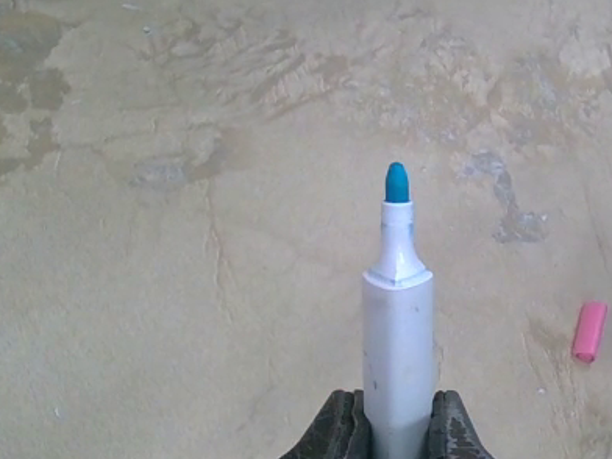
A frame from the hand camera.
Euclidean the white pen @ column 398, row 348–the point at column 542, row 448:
0.216m.
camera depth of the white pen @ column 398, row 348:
0.115m.
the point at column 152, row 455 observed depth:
0.253m.
